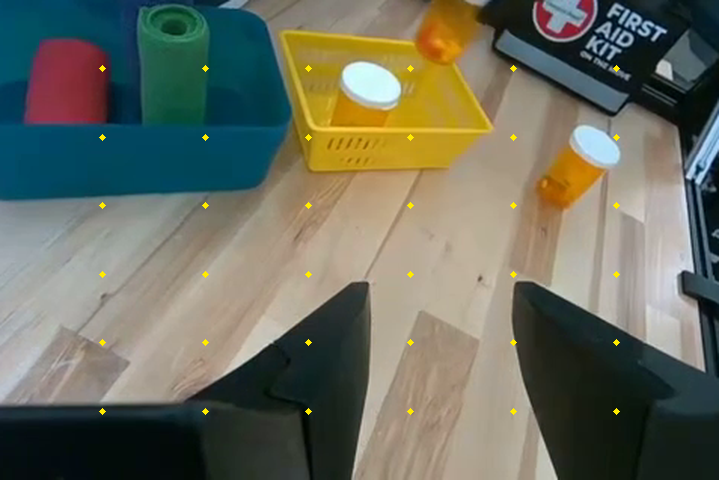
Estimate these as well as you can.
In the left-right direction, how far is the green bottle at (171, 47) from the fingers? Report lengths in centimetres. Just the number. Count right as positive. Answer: -13.5
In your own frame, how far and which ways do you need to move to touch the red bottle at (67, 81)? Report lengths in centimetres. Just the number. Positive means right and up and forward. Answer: (-22.3, 3.0, 21.7)
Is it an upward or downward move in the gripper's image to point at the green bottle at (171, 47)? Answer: up
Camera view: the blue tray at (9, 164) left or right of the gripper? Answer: left
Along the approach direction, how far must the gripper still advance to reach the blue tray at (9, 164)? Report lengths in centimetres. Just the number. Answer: 15.5
